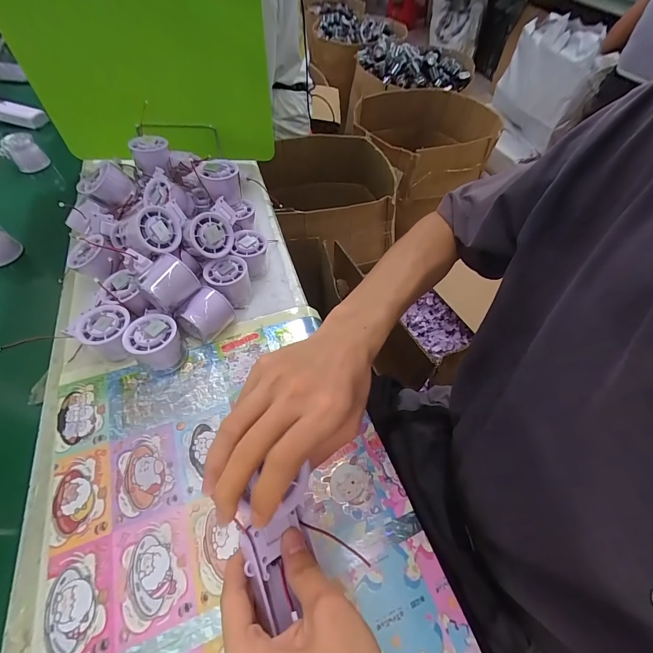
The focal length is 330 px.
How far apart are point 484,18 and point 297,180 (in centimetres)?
185.0

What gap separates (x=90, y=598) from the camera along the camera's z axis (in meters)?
0.29

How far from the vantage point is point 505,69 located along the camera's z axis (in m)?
1.61

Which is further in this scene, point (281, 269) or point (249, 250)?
point (281, 269)

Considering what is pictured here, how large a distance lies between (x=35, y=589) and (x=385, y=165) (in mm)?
1143

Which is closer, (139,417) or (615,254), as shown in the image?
(615,254)

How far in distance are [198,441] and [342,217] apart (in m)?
0.65

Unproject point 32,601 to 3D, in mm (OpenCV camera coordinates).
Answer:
(-260, 243, 290)

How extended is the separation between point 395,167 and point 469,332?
1.748ft

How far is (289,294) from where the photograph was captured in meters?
0.50

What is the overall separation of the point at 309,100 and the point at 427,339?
822 mm

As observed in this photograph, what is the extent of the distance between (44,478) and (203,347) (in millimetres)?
209

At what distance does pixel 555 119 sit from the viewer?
147.1 centimetres

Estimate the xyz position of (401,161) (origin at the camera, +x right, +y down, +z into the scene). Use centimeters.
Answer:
(21.9, -48.1, 96.0)

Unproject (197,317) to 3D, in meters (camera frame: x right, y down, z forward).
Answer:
(-0.159, -0.011, 0.407)

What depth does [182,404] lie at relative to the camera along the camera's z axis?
0.39 m

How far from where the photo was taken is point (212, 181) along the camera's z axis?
0.48 meters

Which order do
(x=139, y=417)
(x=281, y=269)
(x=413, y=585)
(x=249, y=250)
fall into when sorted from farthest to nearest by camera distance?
(x=281, y=269), (x=249, y=250), (x=139, y=417), (x=413, y=585)

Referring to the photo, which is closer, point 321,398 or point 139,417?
point 321,398

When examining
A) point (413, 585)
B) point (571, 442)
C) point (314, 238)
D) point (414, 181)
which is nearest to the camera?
point (571, 442)

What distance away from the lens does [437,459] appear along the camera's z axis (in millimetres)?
463

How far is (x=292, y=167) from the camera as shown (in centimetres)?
105.7

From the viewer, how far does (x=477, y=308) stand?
845 millimetres
